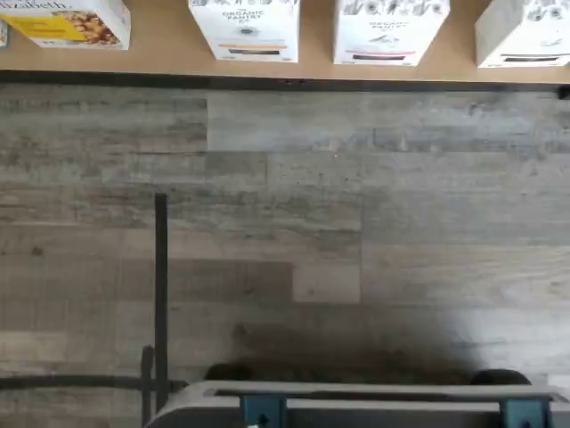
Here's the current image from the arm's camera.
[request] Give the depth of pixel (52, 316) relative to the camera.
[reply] 853 mm
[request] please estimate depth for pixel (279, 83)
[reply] 812 mm
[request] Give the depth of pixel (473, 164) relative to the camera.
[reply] 835 mm
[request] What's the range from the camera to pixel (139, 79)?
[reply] 827 mm
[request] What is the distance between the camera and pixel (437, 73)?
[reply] 772 mm
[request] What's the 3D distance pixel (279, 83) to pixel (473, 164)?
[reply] 324 mm
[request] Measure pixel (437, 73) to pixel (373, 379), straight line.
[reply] 463 mm
